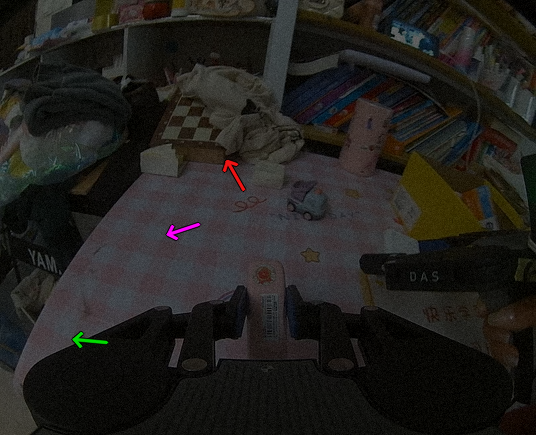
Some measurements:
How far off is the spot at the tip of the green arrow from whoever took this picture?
Approximately 178 mm.
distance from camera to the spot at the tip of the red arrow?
Approximately 477 mm.
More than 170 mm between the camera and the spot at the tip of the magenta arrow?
Yes.
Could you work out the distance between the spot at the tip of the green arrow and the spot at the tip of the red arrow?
Approximately 404 mm.
